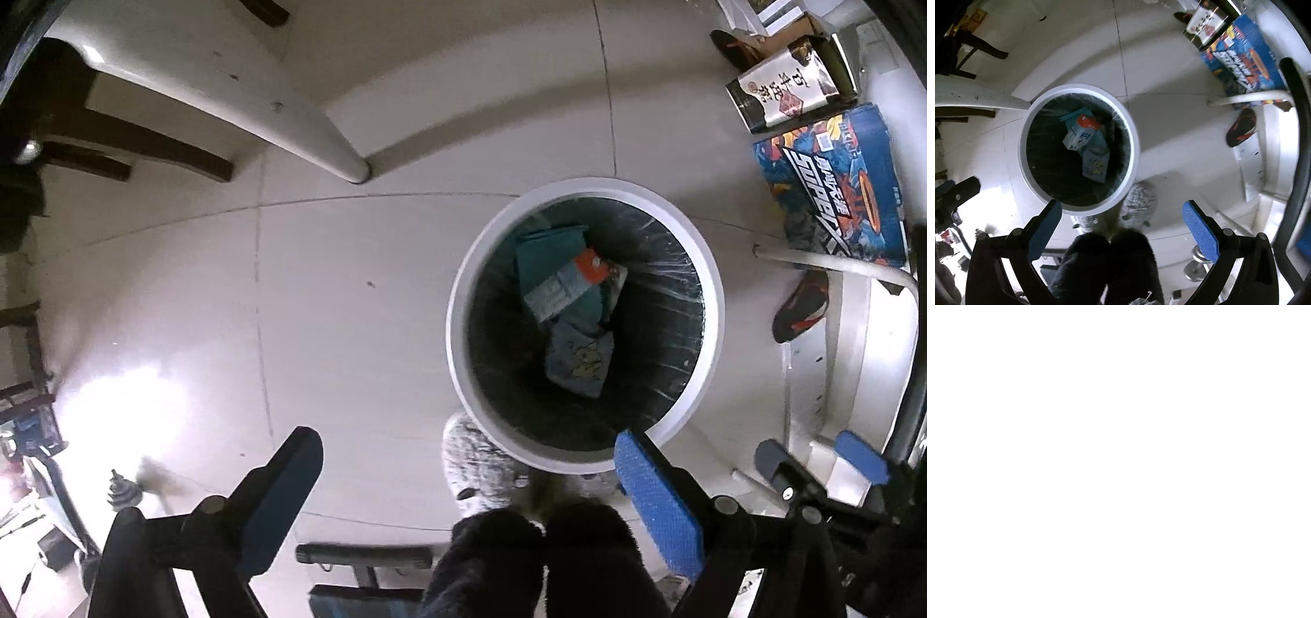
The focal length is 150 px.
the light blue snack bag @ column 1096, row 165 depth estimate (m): 0.351
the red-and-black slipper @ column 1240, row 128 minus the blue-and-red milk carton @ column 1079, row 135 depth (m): 0.121
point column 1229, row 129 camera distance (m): 0.462
